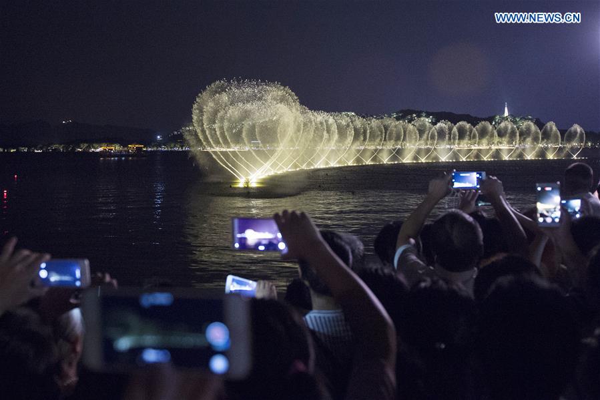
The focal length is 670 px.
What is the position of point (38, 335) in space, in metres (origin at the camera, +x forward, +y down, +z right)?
(2.20, 0.44, -0.86)

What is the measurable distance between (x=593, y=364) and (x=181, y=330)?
1.20m

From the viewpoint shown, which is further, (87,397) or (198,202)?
(198,202)

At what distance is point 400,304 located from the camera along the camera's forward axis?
2.64m

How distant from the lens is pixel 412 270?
3.40 metres

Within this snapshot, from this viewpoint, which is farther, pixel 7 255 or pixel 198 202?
pixel 198 202

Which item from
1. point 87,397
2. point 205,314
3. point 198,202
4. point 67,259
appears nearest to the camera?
point 205,314

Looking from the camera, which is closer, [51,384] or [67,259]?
[51,384]

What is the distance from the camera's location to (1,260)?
211cm

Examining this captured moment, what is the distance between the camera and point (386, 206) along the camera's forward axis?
1414 inches

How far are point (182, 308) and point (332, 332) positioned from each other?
139cm

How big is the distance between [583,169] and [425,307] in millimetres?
3301

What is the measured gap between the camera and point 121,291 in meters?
1.32

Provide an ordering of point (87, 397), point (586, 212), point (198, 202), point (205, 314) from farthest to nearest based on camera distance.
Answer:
point (198, 202)
point (586, 212)
point (87, 397)
point (205, 314)

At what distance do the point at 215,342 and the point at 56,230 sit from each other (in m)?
27.2

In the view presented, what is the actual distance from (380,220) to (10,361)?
87.7 feet

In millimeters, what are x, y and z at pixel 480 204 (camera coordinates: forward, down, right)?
(5414, 38, 1453)

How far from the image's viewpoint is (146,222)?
29.5 meters

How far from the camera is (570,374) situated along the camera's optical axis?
2.11 m

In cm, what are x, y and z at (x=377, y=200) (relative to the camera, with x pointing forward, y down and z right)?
(4078, 0, 470)

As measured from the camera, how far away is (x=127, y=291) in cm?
131

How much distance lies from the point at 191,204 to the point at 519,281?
124 ft

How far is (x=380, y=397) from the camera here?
1989 millimetres
